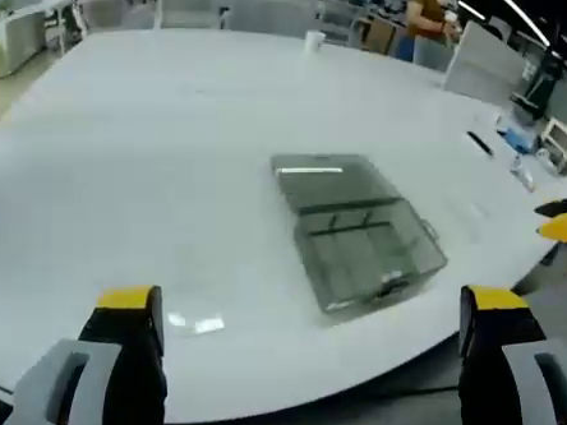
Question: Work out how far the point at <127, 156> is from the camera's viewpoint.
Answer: 36.8cm

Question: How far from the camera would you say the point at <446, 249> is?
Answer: 36.0cm

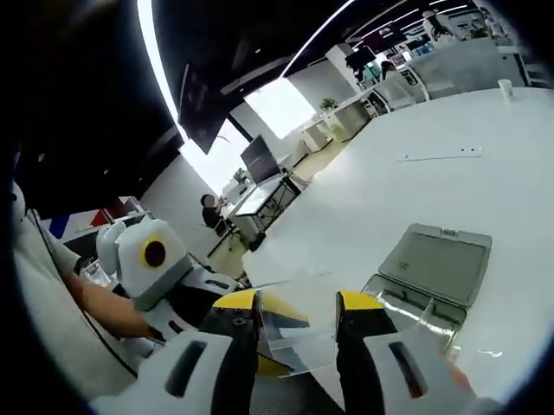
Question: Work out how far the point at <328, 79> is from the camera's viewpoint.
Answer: 440.8cm

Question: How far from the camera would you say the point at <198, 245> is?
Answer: 396.8cm

